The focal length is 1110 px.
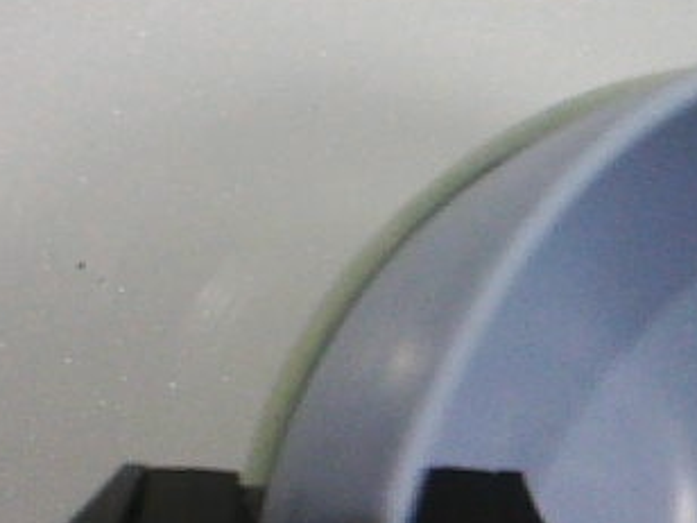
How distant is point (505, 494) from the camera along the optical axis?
0.112m

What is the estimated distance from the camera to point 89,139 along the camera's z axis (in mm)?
183

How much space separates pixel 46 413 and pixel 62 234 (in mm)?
29

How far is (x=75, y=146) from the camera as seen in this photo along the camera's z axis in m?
0.182

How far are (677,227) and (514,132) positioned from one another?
39mm

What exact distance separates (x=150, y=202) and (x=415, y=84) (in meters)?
0.051

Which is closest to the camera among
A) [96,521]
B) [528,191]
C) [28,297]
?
[96,521]

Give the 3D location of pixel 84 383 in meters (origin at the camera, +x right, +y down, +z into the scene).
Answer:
(-0.043, 0.020, 0.181)

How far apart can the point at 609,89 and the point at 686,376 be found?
5.5 cm

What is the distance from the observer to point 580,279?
0.565ft

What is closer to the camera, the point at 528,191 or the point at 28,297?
the point at 528,191

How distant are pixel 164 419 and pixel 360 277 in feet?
0.135

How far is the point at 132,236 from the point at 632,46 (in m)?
0.098

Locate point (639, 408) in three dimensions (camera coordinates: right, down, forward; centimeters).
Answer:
(4.8, 2.4, 18.4)

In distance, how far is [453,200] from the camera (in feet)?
0.625

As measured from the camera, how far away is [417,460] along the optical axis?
0.115 m

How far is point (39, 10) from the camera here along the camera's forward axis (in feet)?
0.595

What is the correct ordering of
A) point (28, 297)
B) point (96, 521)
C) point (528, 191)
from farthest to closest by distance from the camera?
point (28, 297) → point (528, 191) → point (96, 521)

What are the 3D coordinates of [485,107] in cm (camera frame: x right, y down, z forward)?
(2.4, -2.7, 20.0)

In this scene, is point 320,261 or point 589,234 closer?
point 589,234

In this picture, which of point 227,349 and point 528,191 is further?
point 227,349

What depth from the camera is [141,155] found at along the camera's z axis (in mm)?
185

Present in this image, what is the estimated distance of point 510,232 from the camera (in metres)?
0.152
